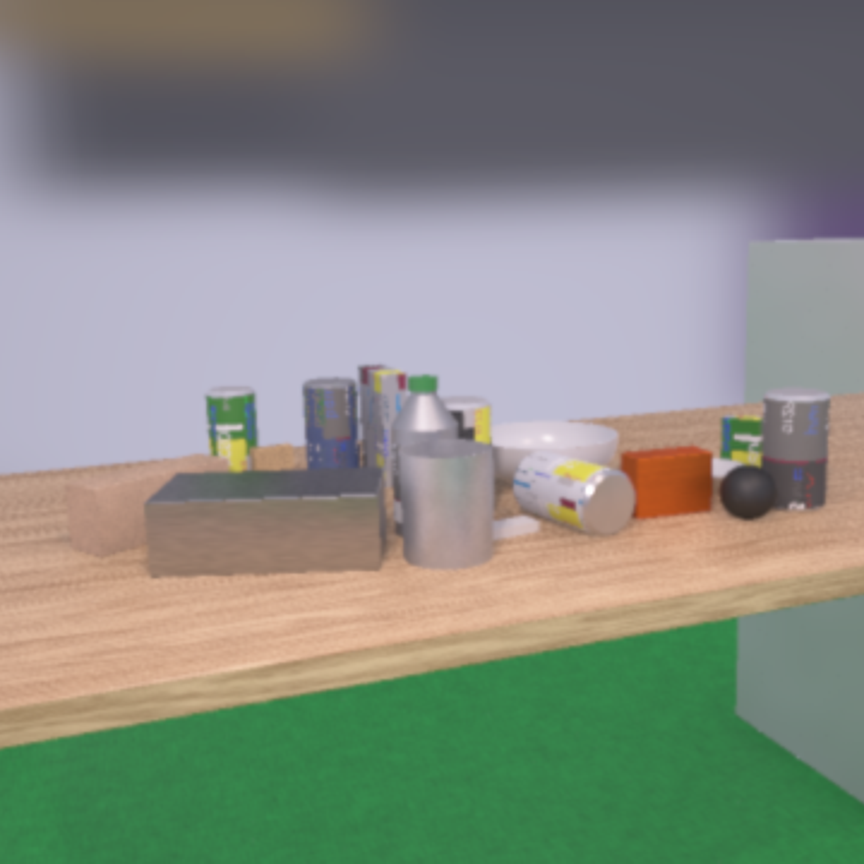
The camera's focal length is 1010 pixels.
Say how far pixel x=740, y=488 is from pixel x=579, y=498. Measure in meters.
0.167

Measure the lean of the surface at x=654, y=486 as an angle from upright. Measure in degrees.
0

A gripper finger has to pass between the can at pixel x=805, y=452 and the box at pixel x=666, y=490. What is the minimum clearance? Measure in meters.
0.058

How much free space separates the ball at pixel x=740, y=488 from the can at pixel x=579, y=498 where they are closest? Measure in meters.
0.095

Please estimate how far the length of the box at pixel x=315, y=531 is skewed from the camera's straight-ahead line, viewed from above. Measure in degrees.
90

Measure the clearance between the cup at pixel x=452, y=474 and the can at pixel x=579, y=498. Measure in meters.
0.082

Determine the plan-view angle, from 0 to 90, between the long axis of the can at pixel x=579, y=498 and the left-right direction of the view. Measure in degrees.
59

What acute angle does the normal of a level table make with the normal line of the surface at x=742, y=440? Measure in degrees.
90

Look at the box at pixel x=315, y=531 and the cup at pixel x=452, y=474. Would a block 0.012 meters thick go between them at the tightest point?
yes

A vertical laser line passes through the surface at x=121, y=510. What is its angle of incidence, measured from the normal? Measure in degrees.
90

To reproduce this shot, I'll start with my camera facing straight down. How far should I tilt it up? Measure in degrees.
79

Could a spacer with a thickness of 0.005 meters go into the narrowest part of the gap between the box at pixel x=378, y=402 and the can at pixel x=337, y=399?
yes

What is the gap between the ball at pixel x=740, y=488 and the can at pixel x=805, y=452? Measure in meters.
0.018

